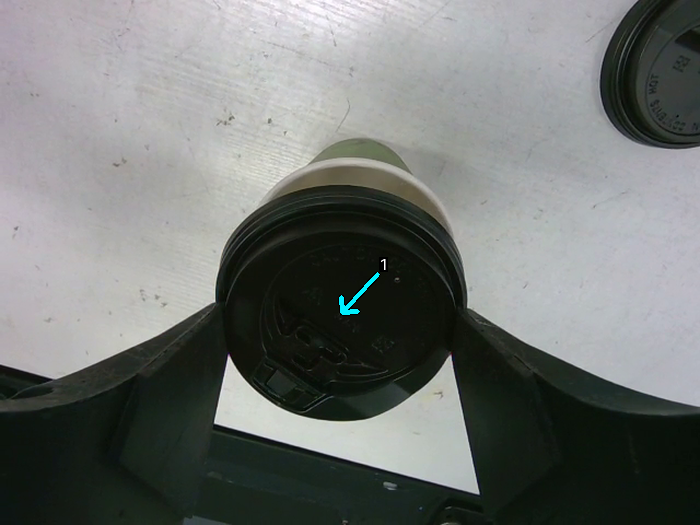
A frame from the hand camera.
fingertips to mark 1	0.5 inches
